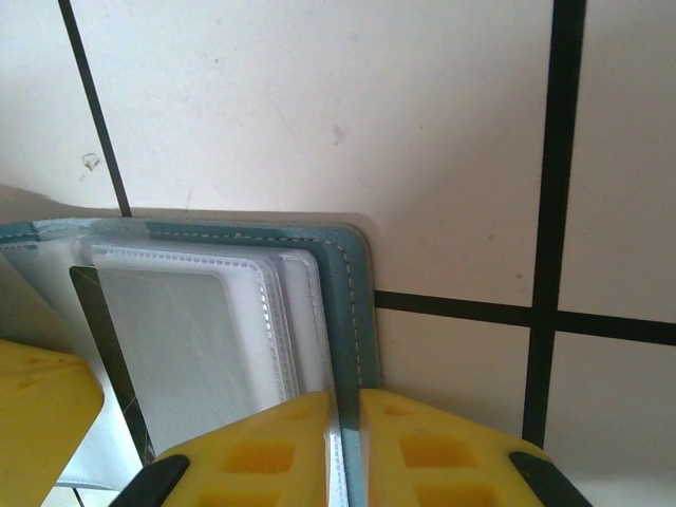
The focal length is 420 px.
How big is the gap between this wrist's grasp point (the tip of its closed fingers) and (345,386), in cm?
0.7

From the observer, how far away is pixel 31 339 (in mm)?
135

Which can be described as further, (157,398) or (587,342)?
(157,398)

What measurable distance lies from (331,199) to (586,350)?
0.052 metres

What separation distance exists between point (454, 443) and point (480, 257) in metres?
0.031

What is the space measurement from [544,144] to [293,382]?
0.068 metres

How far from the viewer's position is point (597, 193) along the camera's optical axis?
0.199 feet

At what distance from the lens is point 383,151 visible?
0.073 meters

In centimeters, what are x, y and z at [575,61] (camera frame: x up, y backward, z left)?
(2.7, -5.6, -3.2)

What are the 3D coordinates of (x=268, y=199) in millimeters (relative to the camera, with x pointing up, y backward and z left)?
(12, -87, 14)

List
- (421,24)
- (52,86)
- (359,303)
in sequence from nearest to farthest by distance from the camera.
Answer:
(421,24) → (359,303) → (52,86)

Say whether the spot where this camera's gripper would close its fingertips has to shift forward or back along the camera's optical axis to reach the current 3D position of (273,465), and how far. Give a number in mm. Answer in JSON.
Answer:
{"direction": "back", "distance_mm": 22}

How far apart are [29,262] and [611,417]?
5.70 inches

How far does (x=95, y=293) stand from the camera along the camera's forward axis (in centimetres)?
10.9

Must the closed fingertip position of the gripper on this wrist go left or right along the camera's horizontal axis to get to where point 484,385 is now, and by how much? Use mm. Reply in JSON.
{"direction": "right", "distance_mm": 27}

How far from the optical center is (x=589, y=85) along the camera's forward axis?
0.056 metres

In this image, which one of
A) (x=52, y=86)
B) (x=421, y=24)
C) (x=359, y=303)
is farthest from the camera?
(x=52, y=86)

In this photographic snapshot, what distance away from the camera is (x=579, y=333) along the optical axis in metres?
0.070

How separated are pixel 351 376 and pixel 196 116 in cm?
6.4

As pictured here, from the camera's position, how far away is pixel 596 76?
2.19 inches

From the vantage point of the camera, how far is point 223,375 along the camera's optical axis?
0.100m

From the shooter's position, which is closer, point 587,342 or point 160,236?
point 587,342

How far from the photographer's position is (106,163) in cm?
10.5

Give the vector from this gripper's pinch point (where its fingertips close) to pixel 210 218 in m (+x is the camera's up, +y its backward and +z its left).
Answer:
(0.044, -0.003, 0.031)

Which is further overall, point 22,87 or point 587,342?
point 22,87

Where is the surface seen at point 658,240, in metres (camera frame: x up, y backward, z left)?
(0.003, -0.060, -0.046)

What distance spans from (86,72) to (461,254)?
0.309 ft
